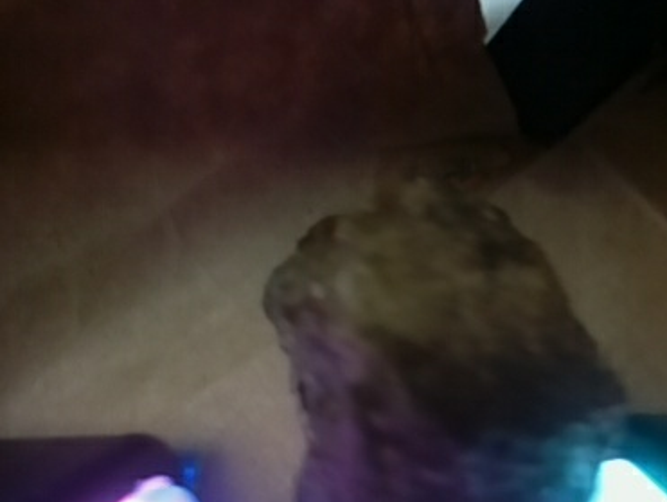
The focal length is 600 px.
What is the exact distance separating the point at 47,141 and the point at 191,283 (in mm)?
22

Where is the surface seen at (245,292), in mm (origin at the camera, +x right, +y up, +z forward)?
(-11, -5, 72)

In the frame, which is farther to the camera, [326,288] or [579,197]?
[579,197]

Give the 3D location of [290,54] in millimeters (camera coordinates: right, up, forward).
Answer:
(-5, 23, 70)

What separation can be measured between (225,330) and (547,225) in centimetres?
4.2

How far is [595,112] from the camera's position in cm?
7.4

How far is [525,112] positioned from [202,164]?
0.136ft

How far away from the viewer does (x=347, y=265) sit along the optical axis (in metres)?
0.046

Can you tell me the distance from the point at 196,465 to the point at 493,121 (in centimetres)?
5.5

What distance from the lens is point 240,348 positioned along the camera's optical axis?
7.0 centimetres

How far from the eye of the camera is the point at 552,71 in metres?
0.072

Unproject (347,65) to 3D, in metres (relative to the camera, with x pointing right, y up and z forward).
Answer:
(0.002, 0.023, 0.072)

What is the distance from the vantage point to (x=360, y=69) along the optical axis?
0.239 ft

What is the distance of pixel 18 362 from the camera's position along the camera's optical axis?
6.8 centimetres

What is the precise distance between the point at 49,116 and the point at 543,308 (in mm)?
54

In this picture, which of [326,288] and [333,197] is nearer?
[326,288]

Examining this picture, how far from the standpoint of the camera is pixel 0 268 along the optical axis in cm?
6.7

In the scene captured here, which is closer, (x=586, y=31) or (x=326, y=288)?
(x=326, y=288)

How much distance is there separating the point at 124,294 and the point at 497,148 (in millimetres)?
50

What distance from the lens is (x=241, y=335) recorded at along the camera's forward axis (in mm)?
70

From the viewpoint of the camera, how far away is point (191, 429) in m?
0.067
